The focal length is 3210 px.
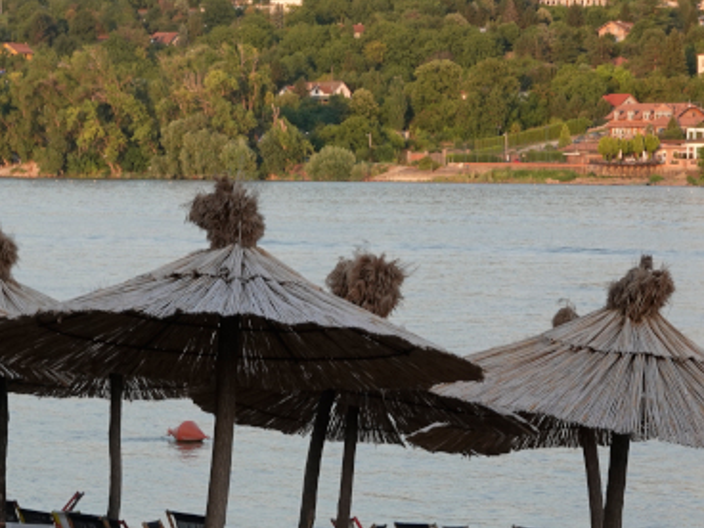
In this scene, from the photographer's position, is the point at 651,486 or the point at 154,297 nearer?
the point at 154,297

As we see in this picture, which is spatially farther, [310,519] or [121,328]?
[310,519]

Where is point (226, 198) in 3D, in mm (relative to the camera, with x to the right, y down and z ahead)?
(-539, -284, 13847)

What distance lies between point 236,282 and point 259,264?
37 cm

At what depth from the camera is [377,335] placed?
1256cm

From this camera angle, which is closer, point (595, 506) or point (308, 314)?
point (308, 314)

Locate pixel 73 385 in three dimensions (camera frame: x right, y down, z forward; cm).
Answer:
(-176, 77, 2038)

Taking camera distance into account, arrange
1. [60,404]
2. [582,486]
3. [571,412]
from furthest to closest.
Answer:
[60,404] > [582,486] > [571,412]

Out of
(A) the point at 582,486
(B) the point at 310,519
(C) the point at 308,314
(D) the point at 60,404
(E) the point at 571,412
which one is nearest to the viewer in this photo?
(C) the point at 308,314

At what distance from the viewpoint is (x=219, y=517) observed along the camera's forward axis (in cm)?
1329

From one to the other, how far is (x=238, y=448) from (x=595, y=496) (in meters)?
33.8

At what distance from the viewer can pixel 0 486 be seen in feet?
62.9

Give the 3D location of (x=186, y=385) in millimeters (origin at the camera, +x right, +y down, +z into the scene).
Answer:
(-925, 679, 17964)

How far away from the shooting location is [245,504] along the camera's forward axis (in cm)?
3988

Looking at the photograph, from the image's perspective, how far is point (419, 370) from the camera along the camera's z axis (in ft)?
47.2

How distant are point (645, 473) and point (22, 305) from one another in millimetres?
29557

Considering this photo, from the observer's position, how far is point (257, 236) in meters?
13.8

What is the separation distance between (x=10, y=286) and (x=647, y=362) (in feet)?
17.5

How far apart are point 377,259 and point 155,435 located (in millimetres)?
34571

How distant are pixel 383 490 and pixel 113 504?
22.0m

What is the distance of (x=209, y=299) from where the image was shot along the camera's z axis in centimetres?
1254

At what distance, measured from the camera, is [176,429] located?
165 feet

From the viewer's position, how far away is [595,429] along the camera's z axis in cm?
1557
